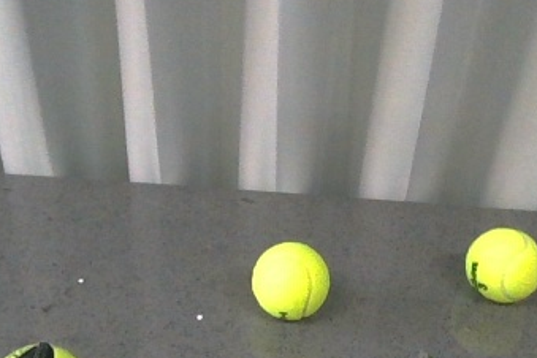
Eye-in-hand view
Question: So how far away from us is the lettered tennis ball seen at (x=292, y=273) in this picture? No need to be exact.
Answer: 53 centimeters

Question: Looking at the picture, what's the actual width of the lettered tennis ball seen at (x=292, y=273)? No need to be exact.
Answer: 7 centimeters

